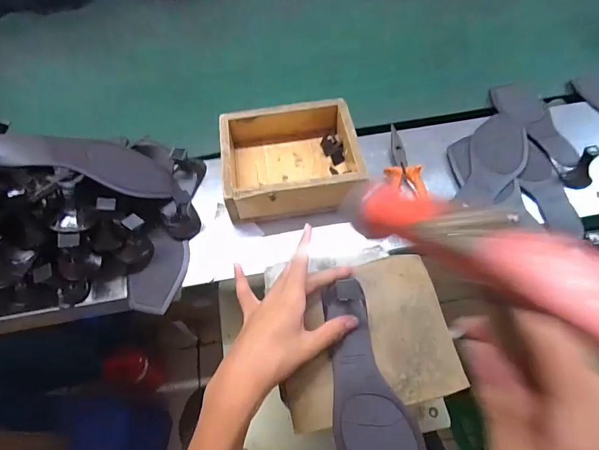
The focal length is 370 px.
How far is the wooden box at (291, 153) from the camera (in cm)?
51.2
